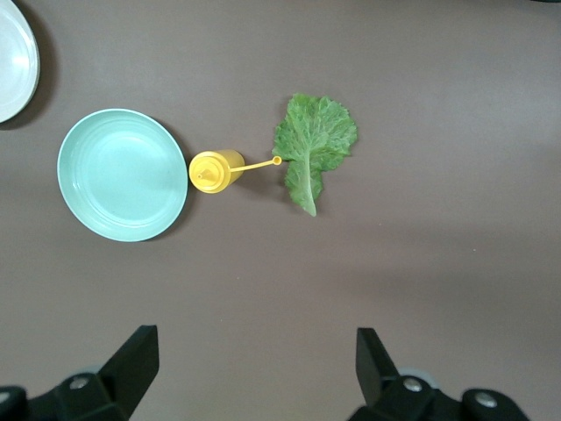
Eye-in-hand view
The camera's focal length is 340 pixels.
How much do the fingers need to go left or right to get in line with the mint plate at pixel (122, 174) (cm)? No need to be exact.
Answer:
Left: 23 centimeters.
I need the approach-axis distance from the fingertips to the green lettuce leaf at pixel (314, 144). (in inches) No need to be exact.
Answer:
13 inches.
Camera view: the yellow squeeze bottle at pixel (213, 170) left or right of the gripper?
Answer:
Left.
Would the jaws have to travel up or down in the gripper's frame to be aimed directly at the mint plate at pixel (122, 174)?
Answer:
Up.
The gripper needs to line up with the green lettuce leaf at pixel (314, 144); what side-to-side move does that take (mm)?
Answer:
Right: 59 millimeters.
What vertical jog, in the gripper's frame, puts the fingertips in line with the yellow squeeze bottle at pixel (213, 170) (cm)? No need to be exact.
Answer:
Up: 8 centimeters.
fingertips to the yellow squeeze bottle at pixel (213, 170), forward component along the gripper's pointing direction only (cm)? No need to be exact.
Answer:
22 centimeters.
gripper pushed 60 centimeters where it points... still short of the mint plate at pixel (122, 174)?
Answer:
No.
